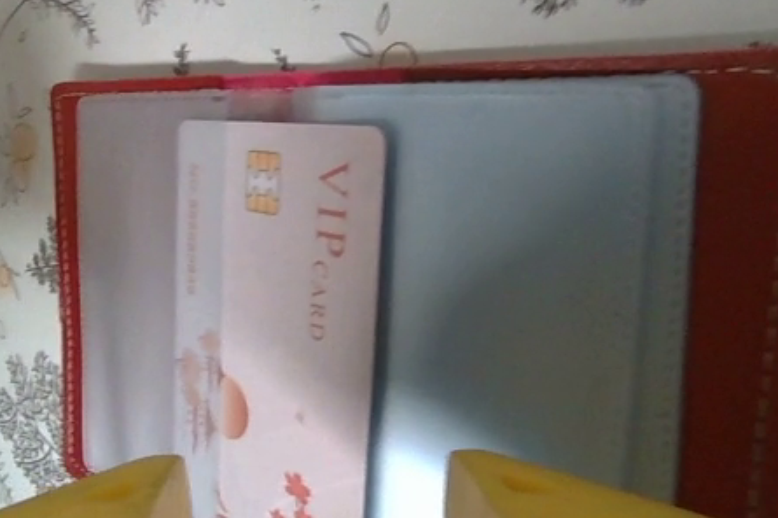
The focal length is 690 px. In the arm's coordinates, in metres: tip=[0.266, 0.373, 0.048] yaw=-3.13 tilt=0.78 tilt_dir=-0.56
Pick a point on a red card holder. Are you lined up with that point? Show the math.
Red card holder: at (768, 97)
Spot straight below the gripper: (386, 447)
Error right in the picture ~ 0.049 m
Error up in the picture ~ 0.050 m
Picture right, in the arm's axes = (cos(yaw), sin(yaw)) = (cos(-3.13), sin(-3.13)) = (-1.000, -0.012)
Picture up, in the arm's axes = (-sin(yaw), cos(yaw)) = (0.012, -1.000)
Move = error right * picture right + error up * picture up = 0.049 * (-1.000, -0.012) + 0.050 * (0.012, -1.000) = (-0.048, -0.051) m
Target = tip + move = (0.266, 0.373) + (-0.048, -0.051) = (0.218, 0.322) m
Distance to move = sqrt((-0.048)**2 + (-0.051)**2) = 0.070 m
Lined up (within 0.02 m)? 0.070 >= 0.02, so no
